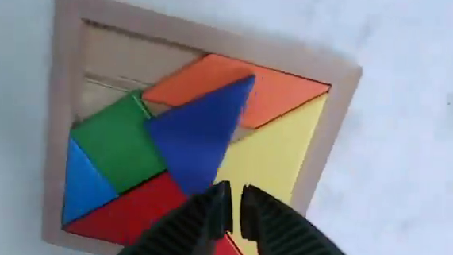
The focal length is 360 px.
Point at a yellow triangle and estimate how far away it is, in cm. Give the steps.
Location: (264, 160)
Opposite edges: (223, 159), (294, 185)
Apparent size = √((294 − 223)² + (185 − 159)²) = 76 px
Actual size ≈ 3.2 cm
Distance from the camera = focal length × actual size / apparent size = 360 × 3.2 / 76 = 15.2 cm
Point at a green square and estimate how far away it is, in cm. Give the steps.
Location: (113, 138)
Opposite edges: (103, 109), (145, 178)
Apparent size = √((145 − 103)² + (178 − 109)²) = 81 px
Actual size ≈ 3.3 cm
Distance from the camera = focal length × actual size / apparent size = 360 × 3.3 / 81 = 14.7 cm
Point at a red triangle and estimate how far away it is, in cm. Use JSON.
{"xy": [118, 222], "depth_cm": 16.5}
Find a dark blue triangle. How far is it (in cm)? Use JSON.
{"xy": [192, 134], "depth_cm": 14.3}
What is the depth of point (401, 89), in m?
0.146
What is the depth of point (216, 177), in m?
0.154
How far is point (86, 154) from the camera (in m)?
0.152
